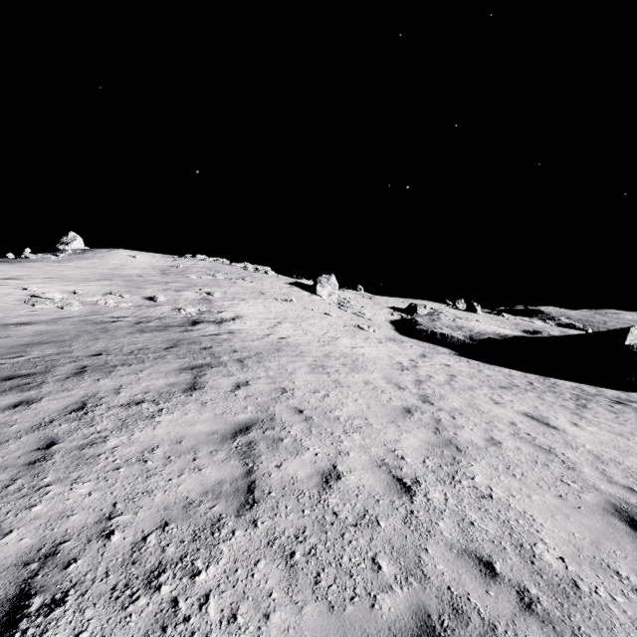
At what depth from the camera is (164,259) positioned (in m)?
45.5

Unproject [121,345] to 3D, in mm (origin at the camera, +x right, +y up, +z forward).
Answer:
(-6693, -932, 10844)

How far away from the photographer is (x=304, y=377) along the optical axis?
9.54m

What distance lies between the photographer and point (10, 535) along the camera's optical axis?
3.10 metres

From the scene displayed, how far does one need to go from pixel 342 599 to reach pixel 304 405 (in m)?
4.43

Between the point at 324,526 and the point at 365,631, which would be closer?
the point at 365,631

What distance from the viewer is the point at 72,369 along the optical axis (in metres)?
7.98

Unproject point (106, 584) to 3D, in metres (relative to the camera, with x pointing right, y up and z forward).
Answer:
(-1.81, -2.27, 2.72)

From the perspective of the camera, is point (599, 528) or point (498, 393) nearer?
point (599, 528)

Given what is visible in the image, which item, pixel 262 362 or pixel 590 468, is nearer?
pixel 590 468

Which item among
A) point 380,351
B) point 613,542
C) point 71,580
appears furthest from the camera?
point 380,351

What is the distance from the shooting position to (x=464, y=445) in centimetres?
628

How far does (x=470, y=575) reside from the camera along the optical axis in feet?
10.2

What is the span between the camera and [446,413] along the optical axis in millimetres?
8180

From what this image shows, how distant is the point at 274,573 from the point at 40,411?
5.33 metres

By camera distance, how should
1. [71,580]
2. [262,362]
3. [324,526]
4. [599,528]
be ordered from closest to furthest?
[71,580] < [324,526] < [599,528] < [262,362]

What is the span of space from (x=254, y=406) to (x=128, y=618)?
171 inches

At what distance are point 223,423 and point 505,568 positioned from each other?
14.9ft

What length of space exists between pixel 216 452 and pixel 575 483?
19.4 feet

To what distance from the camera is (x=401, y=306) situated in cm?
5262

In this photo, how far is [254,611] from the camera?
261cm

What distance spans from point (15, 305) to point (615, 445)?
24270 millimetres

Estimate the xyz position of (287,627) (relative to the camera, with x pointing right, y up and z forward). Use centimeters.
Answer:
(-25, -243, 251)
